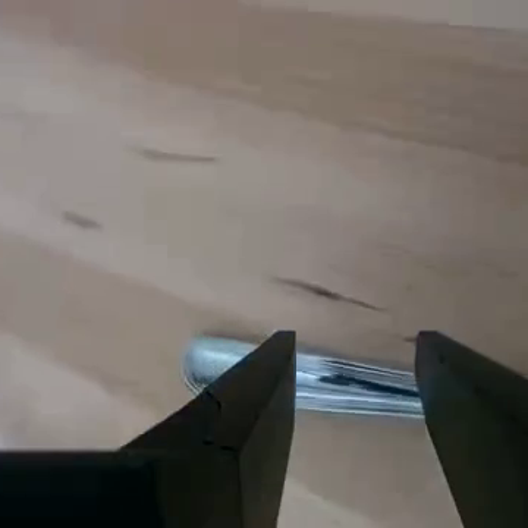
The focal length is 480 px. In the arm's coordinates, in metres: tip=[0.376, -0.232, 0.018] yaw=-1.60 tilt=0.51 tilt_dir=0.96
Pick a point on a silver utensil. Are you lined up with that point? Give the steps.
Silver utensil: pixel (330, 380)
Where the gripper would land: (385, 327)
Error right in the picture: about -0.016 m
Error up in the picture: about -0.016 m
Picture right, in the arm's axes = (cos(yaw), sin(yaw)) = (cos(-1.60), sin(-1.60)) = (-0.029, -1.000)
Picture up, in the arm's axes = (-sin(yaw), cos(yaw)) = (1.000, -0.029)
Move = error right * picture right + error up * picture up = -0.016 * (-0.029, -1.000) + (-0.016) * (1.000, -0.029) = (-0.016, 0.016) m
Goal = tip + move = (0.376, -0.232) + (-0.016, 0.016) = (0.360, -0.216) m
Length of the move = sqrt((-0.016)^2 + 0.016^2) = 0.023 m
Lined up (within 0.02 m)? 0.023 >= 0.02, so no
